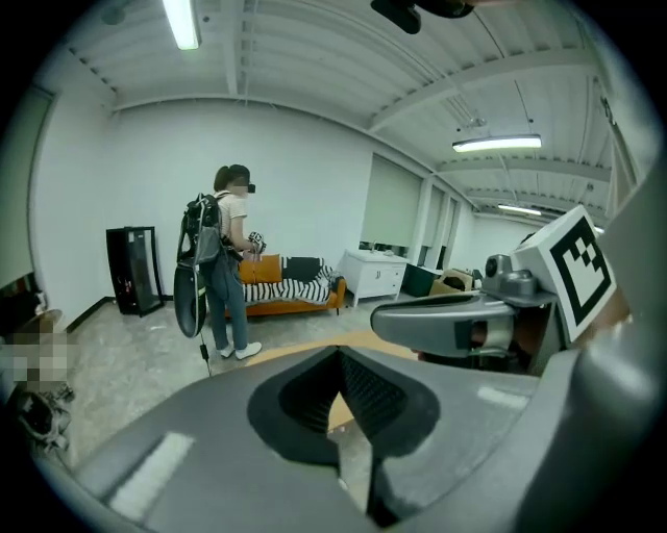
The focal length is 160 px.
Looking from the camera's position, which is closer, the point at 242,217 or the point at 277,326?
the point at 242,217

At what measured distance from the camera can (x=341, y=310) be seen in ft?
7.29

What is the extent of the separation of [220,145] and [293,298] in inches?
82.39

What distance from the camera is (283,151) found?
68.94 inches

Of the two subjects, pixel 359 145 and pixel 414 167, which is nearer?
pixel 359 145

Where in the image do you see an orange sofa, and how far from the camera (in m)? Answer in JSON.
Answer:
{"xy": [312, 305], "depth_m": 1.773}

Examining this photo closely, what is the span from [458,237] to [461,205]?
3.191 ft

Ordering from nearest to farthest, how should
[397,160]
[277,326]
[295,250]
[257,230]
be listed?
1. [277,326]
2. [257,230]
3. [295,250]
4. [397,160]

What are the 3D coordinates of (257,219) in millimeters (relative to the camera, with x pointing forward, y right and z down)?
(1880, -1021, -642)

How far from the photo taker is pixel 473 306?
9.3 cm

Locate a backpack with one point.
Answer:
[205,231]

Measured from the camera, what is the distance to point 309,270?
7.400 feet

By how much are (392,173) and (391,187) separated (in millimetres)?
294

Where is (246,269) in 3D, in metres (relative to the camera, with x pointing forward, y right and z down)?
(1.756, -1.086, 0.008)

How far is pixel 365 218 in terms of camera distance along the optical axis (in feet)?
8.91

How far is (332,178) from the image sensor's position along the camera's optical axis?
7.043ft

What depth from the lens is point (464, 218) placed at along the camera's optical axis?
399.3cm

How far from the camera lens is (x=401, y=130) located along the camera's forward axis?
6.368 ft

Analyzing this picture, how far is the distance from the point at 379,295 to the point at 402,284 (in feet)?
3.69
